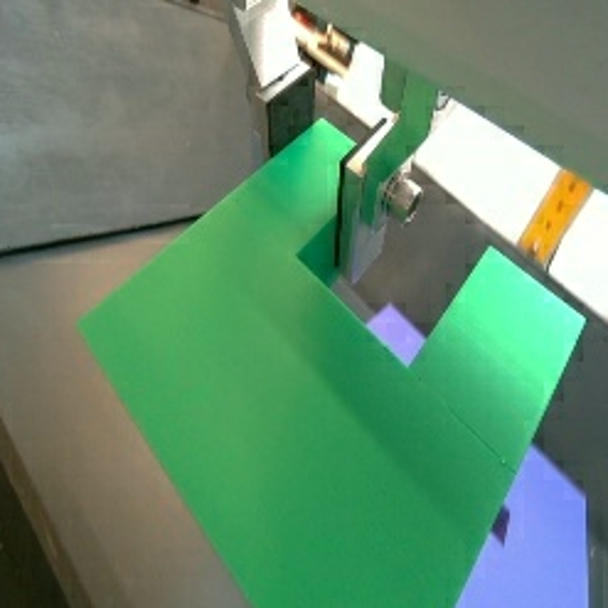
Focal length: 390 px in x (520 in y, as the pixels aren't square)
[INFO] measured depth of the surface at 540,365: 0.101m
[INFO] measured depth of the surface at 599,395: 0.408m
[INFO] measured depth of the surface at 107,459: 0.254m
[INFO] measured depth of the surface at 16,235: 0.321m
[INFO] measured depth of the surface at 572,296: 0.416m
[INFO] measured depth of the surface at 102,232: 0.380m
